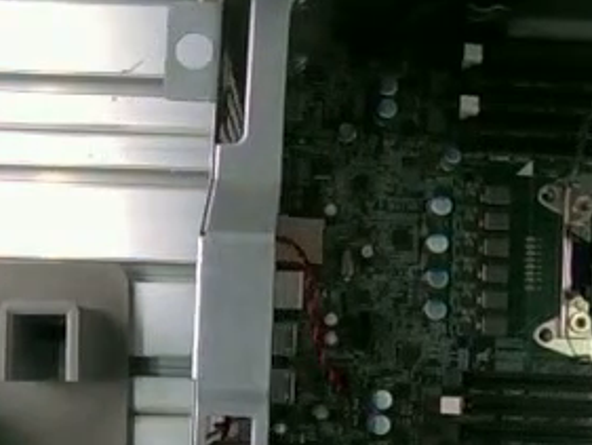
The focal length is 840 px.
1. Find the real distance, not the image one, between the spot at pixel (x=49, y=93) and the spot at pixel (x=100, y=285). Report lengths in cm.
approx 8.6 cm
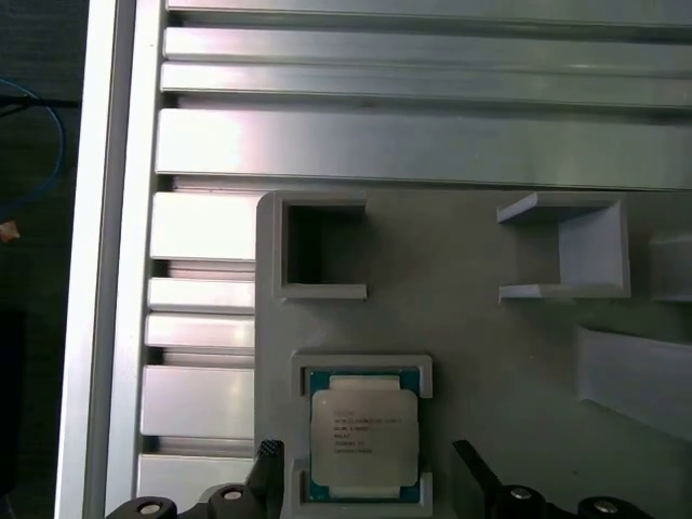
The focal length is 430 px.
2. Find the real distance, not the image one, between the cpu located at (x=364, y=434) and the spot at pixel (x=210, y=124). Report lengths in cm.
approx 15.4 cm
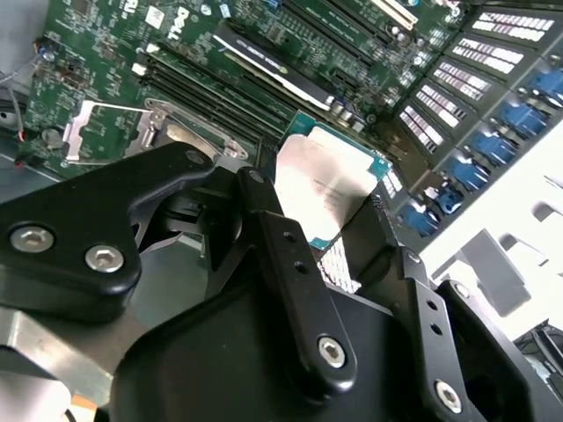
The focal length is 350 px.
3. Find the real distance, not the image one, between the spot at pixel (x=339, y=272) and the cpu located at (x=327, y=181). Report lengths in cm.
approx 17.7 cm
